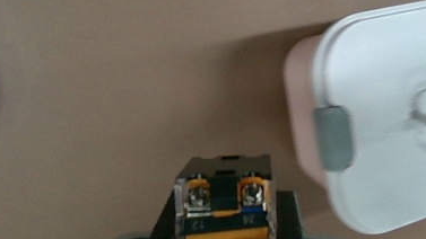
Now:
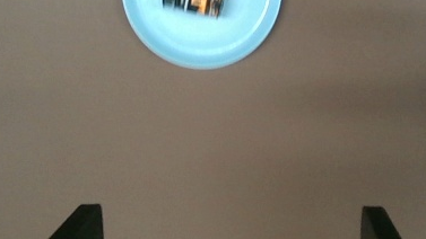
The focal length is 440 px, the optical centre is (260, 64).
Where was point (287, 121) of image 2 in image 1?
[29, 218]
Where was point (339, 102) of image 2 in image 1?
[85, 181]
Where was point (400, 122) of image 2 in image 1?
[156, 185]
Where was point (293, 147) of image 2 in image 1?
out of view
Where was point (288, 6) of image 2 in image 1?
[1, 92]
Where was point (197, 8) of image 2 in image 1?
out of view
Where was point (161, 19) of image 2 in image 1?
out of view
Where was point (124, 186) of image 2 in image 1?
out of view
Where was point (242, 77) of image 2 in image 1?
out of view
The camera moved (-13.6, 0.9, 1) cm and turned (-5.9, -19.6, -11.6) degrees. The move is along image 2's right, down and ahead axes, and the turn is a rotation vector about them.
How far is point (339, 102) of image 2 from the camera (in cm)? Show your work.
Same point in image 1: (85, 181)
Lens distortion: small
With the camera's turn undone = (85, 181) rotated by (5.9, 19.6, 11.6) degrees = (231, 107)
Disparity in x = 231 − 339 = -108 px
Pixels from centre = 231 − 260 = -29 px
Depth = (focal length × move right − pixels from centre × move ahead) ÷ disparity = (440 × (-13.6) − (-29) × 1) ÷ (-108) = (-5984 − (-29)) ÷ (-108) = -5955 ÷ (-108) = 55.1 cm
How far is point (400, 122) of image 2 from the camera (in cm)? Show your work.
Same point in image 1: (156, 185)
Lens distortion: small
With the camera's turn undone = (156, 185) rotated by (5.9, 19.6, 11.6) degrees = (292, 127)
Disparity in x = 292 − 400 = -108 px
Pixels from centre = 292 − 260 = 32 px
Depth = (focal length × move right − pixels from centre × move ahead) ÷ disparity = (440 × (-13.6) − 32 × 1) ÷ (-108) = (-5984 − 32) ÷ (-108) = -6016 ÷ (-108) = 55.7 cm
